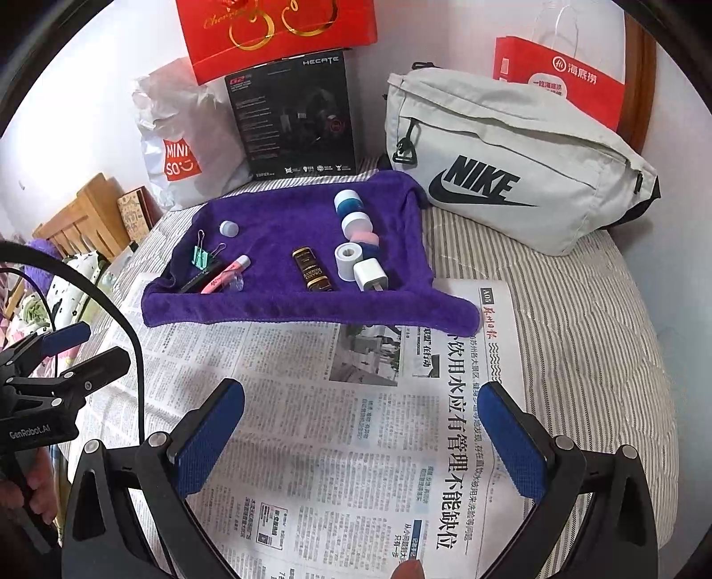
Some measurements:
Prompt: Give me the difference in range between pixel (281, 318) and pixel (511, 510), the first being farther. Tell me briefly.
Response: Close to 4.9 in.

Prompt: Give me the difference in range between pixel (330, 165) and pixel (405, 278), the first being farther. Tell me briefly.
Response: Close to 6.1 in.

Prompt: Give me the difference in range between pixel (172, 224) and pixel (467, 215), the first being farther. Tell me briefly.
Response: Close to 3.8 in.

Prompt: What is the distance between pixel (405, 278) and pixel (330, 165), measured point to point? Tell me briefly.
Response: Around 11.4 in, point to point.

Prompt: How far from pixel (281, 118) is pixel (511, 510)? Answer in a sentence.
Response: It's about 23.1 in.

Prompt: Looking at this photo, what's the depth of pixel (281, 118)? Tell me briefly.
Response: 14.7 in.

